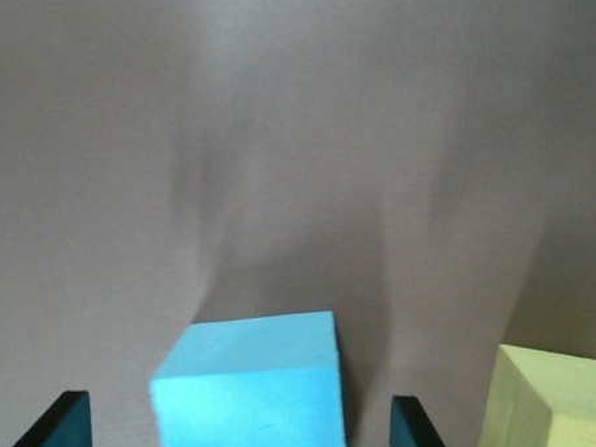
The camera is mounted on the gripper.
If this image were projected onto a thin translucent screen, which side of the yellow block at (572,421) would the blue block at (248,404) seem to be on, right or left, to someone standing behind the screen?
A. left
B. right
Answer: B.
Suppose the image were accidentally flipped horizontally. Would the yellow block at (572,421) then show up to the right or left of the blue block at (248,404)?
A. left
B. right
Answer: A.
